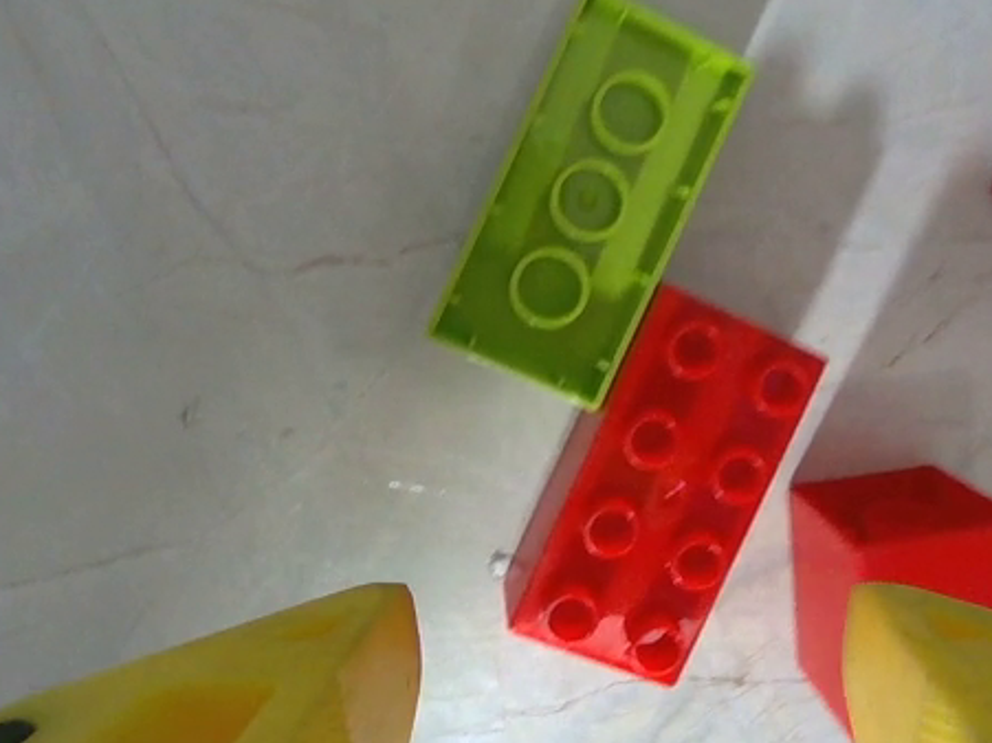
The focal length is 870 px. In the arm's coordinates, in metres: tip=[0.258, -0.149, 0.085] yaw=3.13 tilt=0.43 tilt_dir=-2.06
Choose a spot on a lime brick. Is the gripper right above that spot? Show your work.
Lime brick: at (592, 194)
Spot straight below the gripper: (566, 500)
Error right in the picture ≈ 0.006 m
Error up in the picture ≈ 0.050 m
Picture right, in the arm's axes = (cos(yaw), sin(yaw)) = (cos(3.13), sin(3.13)) = (-1.000, 0.012)
Picture up, in the arm's axes = (-sin(yaw), cos(yaw)) = (-0.012, -1.000)
Move = error right × picture right + error up × picture up = 0.006 × (-1.000, 0.012) + 0.050 × (-0.012, -1.000) = (-0.007, -0.050) m
Goal = tip + move = (0.258, -0.149) + (-0.007, -0.050) = (0.251, -0.199) m
Distance to move = √((-0.007)² + (-0.050)²) = 0.050 m
Lined up (within 0.02 m)? 0.050 ≥ 0.02, so no
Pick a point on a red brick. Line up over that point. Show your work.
Red brick: at (669, 480)
Spot straight below the gripper: (566, 500)
Error right in the picture ≈ 0.017 m
Error up in the picture ≈ 0.003 m
Picture right, in the arm's axes = (cos(yaw), sin(yaw)) = (cos(3.13), sin(3.13)) = (-1.000, 0.012)
Picture up, in the arm's axes = (-sin(yaw), cos(yaw)) = (-0.012, -1.000)
Move = error right × picture right + error up × picture up = 0.017 × (-1.000, 0.012) + 0.003 × (-0.012, -1.000) = (-0.017, -0.003) m
Goal = tip + move = (0.258, -0.149) + (-0.017, -0.003) = (0.241, -0.152) m
Distance to move = √((-0.017)² + (-0.003)²) = 0.017 m
Lined up to begin with (within 0.02 m)? 0.017 < 0.02, so yes
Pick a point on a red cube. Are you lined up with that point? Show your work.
Red cube: at (911, 557)
Spot straight below the gripper: (566, 500)
Error right in the picture ≈ 0.055 m
Error up in the picture ≈ -0.009 m
Picture right, in the arm's axes = (cos(yaw), sin(yaw)) = (cos(3.13), sin(3.13)) = (-1.000, 0.012)
Picture up, in the arm's axes = (-sin(yaw), cos(yaw)) = (-0.012, -1.000)
Move = error right × picture right + error up × picture up = 0.055 × (-1.000, 0.012) + (-0.009) × (-0.012, -1.000) = (-0.055, 0.010) m
Goal = tip + move = (0.258, -0.149) + (-0.055, 0.010) = (0.203, -0.139) m
Distance to move = √((-0.055)² + 0.010²) = 0.056 m
Lined up (within 0.02 m)? 0.056 ≥ 0.02, so no
